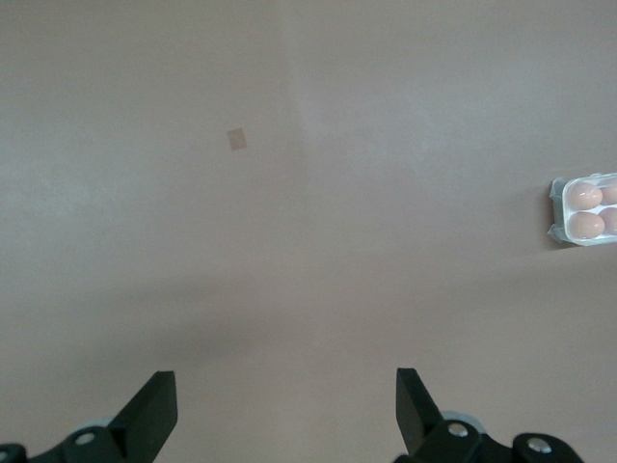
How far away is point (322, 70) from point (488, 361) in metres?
0.531

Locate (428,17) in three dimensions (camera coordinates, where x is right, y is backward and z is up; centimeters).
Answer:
(17.4, -55.1, 32.4)

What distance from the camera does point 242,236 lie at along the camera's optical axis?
572 millimetres

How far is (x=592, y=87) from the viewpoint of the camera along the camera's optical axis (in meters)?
0.572

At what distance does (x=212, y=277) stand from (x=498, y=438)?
0.547 meters

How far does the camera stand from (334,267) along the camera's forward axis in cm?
58.3

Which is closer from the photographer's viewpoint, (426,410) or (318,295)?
(426,410)

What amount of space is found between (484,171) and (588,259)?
0.229 meters

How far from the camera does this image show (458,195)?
0.580 meters

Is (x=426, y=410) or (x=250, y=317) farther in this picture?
(x=250, y=317)

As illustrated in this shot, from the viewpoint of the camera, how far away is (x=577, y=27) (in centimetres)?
56.1

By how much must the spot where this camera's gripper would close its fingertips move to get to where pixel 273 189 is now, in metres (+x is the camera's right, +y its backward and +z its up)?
(-0.048, -0.403, 0.132)

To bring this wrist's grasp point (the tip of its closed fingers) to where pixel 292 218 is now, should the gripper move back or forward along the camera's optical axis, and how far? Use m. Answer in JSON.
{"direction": "forward", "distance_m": 0.409}

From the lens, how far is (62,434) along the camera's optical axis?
0.588 meters

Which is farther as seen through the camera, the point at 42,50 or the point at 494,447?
the point at 42,50

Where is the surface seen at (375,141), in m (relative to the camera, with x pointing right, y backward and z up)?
(0.097, -0.567, 0.143)

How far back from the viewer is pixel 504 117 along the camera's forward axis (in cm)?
57.1

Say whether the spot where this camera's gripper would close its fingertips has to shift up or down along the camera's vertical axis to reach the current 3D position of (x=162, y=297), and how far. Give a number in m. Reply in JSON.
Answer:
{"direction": "down", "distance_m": 0.033}

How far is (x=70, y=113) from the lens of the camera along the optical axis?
54.3 centimetres

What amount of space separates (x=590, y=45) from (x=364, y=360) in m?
0.596

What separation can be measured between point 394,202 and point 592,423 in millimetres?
511

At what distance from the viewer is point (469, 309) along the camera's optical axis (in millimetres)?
600

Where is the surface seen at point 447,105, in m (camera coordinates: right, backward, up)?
(0.207, -0.566, 0.198)

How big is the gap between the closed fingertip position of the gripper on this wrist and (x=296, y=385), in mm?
471

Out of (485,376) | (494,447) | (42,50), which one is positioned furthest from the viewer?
(485,376)

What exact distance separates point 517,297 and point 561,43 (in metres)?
0.396

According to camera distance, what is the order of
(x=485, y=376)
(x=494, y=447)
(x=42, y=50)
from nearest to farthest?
(x=494, y=447) → (x=42, y=50) → (x=485, y=376)
